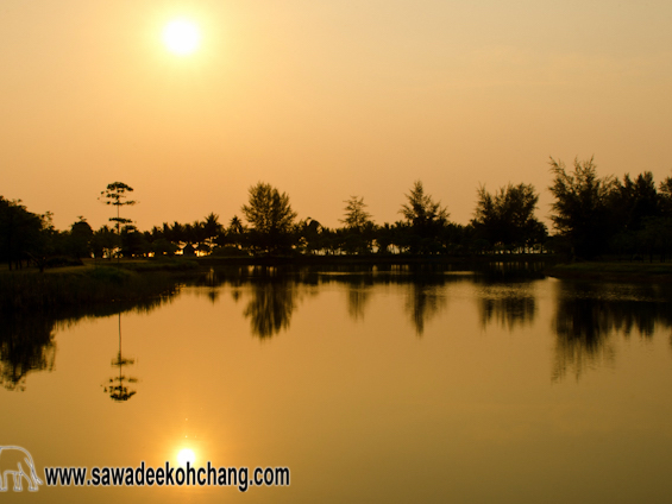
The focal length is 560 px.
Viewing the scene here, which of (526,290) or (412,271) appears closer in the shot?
(526,290)

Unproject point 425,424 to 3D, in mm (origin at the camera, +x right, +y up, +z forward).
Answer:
(1174, -2280, 7411)

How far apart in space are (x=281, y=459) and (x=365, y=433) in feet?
4.08

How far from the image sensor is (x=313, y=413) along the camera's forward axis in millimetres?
8081

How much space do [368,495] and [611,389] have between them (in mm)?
5360

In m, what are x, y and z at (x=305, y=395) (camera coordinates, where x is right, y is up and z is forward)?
(-0.50, -2.31, 9.07)

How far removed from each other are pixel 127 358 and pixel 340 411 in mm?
6423

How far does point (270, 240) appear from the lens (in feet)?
262

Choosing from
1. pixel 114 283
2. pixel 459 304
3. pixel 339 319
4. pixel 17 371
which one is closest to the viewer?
pixel 17 371

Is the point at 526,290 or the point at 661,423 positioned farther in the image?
the point at 526,290

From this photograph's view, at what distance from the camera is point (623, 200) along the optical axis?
6487cm

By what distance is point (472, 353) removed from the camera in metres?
12.1

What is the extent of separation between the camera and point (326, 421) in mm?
7685

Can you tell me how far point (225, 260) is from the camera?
72764 millimetres

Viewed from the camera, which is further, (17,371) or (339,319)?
(339,319)

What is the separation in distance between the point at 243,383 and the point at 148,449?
10.8ft

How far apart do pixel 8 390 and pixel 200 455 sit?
5.16 metres

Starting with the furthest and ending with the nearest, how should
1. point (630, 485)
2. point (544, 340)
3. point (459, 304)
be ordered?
point (459, 304) > point (544, 340) > point (630, 485)

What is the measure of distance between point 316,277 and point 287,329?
2680cm

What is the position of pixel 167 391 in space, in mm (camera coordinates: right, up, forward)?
(-2860, -2369, 9574)

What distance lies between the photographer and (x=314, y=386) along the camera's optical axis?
31.5 ft

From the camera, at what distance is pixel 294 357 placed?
480 inches

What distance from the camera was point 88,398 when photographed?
918 cm
